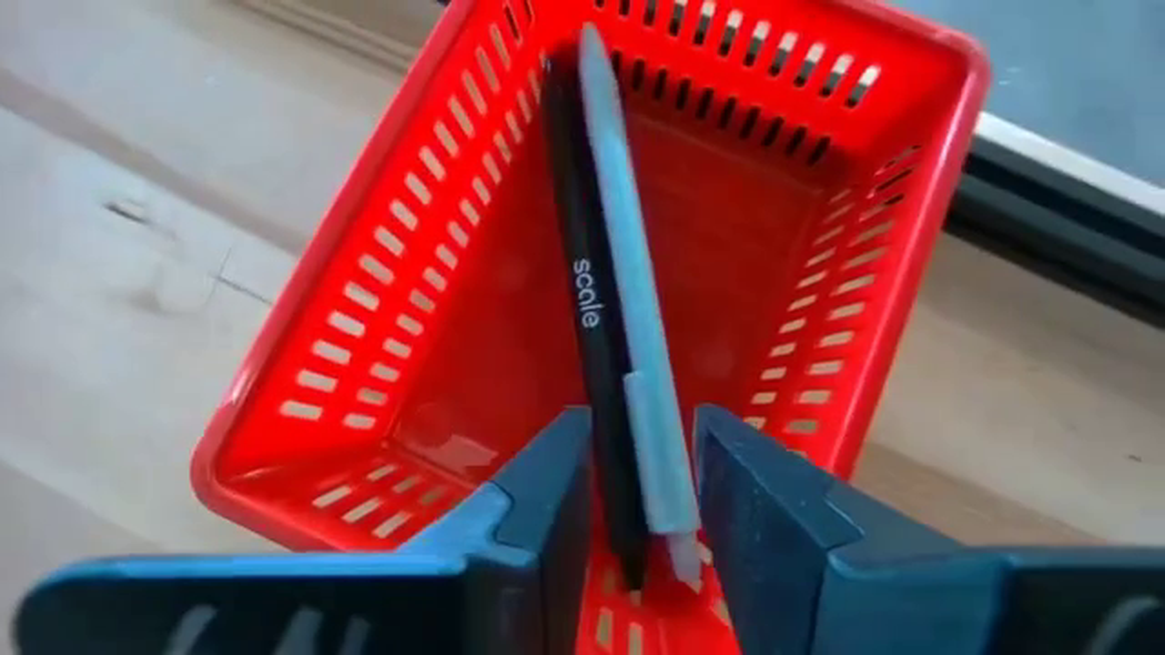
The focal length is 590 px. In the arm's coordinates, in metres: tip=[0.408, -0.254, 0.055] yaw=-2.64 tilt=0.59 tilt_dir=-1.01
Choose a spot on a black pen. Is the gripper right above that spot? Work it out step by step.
Black pen: pixel (581, 312)
Spot straight below the gripper: (644, 435)
Offset right in the image ≈ -0.016 m
Offset up in the image ≈ 0.031 m
Image right, in the arm's axes = (cos(yaw), sin(yaw)) = (cos(-2.64), sin(-2.64)) = (-0.877, -0.481)
Image up, in the arm's axes = (-sin(yaw), cos(yaw)) = (0.481, -0.877)
Move = offset right * image right + offset up * image up = -0.016 * (-0.877, -0.481) + 0.031 * (0.481, -0.877) = (0.029, -0.019) m
Target = tip + move = (0.408, -0.254) + (0.029, -0.019) = (0.437, -0.273) m
Length of the move = sqrt(0.029^2 + (-0.019)^2) = 0.035 m
Lined up (within 0.02 m)? 0.035 >= 0.02, so no
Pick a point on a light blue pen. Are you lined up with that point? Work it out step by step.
Light blue pen: pixel (634, 312)
Spot straight below the gripper: (644, 435)
Offset right in the image ≈ -0.002 m
Offset up in the image ≈ 0.030 m
Image right, in the arm's axes = (cos(yaw), sin(yaw)) = (cos(-2.64), sin(-2.64)) = (-0.877, -0.481)
Image up, in the arm's axes = (-sin(yaw), cos(yaw)) = (0.481, -0.877)
Move = offset right * image right + offset up * image up = -0.002 * (-0.877, -0.481) + 0.030 * (0.481, -0.877) = (0.016, -0.025) m
Target = tip + move = (0.408, -0.254) + (0.016, -0.025) = (0.424, -0.279) m
Length of the move = sqrt(0.016^2 + (-0.025)^2) = 0.030 m
Lined up (within 0.02 m)? 0.030 >= 0.02, so no
